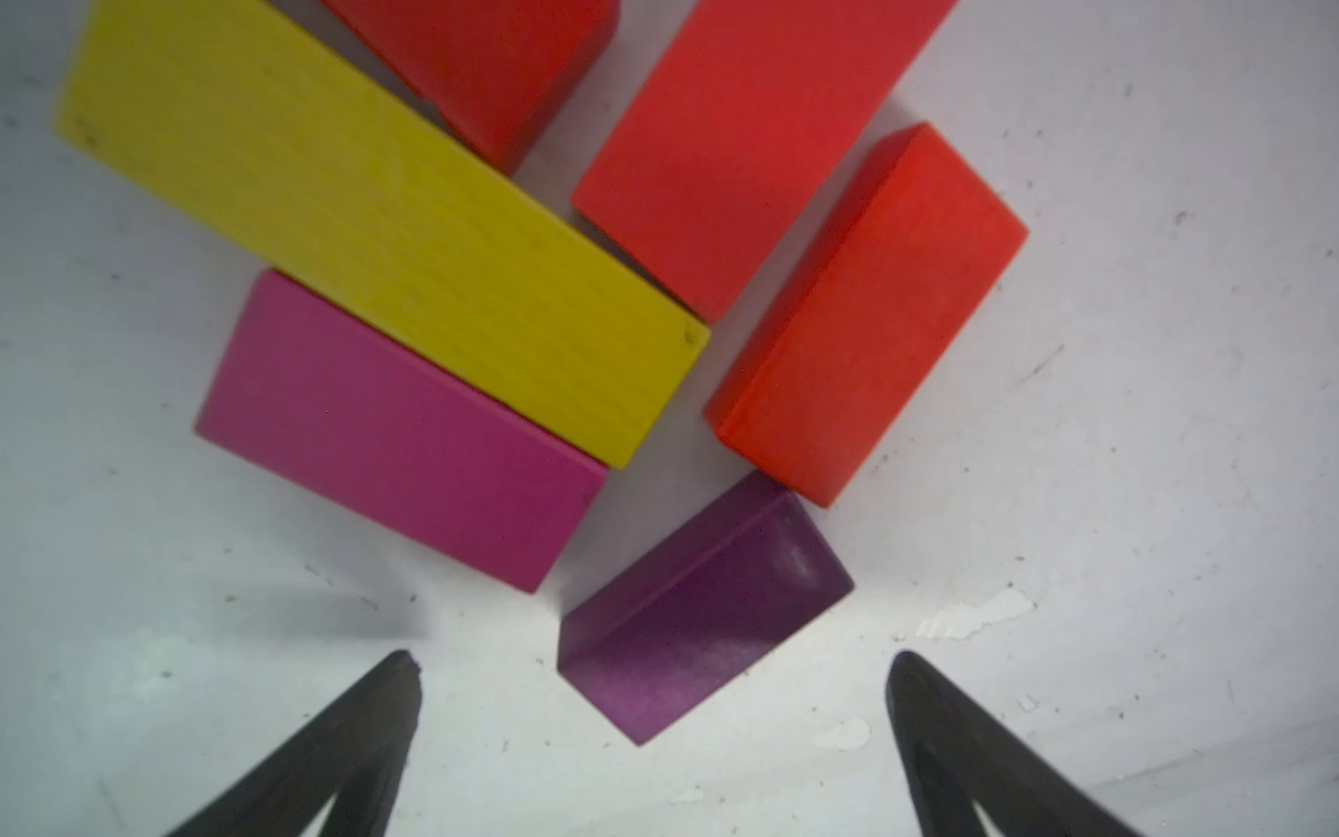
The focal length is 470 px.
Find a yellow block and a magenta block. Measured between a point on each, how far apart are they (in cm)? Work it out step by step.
Yellow block: at (211, 102), depth ~ 6.1 cm
Magenta block: at (328, 405), depth ~ 7.4 cm
Difference across the image ~ 3.8 cm
Depth difference = 7.4 - 6.1 = 1.3 cm
Total distance = sqrt(difference across the image**2 + depth difference**2) = sqrt(3.8**2 + 1.3**2) = 4.0 cm
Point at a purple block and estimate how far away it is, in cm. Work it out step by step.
Location: (746, 573)
Edges: (584, 694), (812, 523)
Size in the image = sqrt((812 - 584)**2 + (694 - 523)**2) = 285 px
True size ~ 5.6 cm
Depth = focal length * true size / size in the image = 470 * 5.6 / 285 = 9.2 cm
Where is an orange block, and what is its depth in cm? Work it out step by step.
Location: (918, 242)
Edges: (800, 265), (935, 363)
Size in the image = sqrt((935 - 800)**2 + (363 - 265)**2) = 167 px
True size ~ 3.0 cm
Depth = focal length * true size / size in the image = 470 * 3.0 / 167 = 8.4 cm
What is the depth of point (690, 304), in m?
0.076
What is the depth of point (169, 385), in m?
0.083
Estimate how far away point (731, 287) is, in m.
0.077
